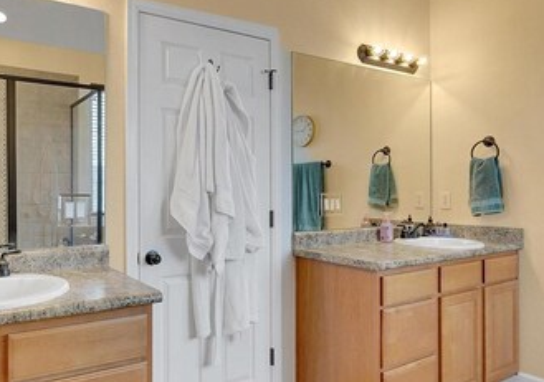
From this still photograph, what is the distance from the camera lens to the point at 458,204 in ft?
10.3

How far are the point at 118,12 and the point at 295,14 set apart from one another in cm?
105

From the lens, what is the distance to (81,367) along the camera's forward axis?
1243mm

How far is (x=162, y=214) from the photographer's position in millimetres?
2020

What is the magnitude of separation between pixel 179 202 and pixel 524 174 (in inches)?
82.6

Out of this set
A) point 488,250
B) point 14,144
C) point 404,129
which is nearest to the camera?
point 14,144

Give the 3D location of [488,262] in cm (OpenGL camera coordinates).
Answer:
(118, -40, -268)

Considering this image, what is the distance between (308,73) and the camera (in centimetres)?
260

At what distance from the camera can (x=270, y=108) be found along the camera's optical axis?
95.0 inches

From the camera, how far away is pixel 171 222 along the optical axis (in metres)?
2.04

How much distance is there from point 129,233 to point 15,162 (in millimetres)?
559

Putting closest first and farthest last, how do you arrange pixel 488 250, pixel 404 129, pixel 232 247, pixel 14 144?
pixel 14 144, pixel 232 247, pixel 488 250, pixel 404 129

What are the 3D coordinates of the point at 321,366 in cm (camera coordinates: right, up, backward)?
(24, -92, -236)

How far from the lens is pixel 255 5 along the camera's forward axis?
2.39m

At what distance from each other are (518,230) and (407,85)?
114 centimetres

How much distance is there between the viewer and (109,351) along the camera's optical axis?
4.27 ft

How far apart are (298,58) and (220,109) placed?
695mm

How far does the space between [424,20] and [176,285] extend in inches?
100

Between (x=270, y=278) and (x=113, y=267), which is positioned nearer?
(x=113, y=267)

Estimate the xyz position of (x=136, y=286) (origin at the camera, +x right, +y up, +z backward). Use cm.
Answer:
(-47, -33, -147)

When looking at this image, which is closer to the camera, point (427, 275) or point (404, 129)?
point (427, 275)

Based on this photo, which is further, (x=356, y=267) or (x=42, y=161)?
(x=356, y=267)

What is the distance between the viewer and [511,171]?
2.93 metres
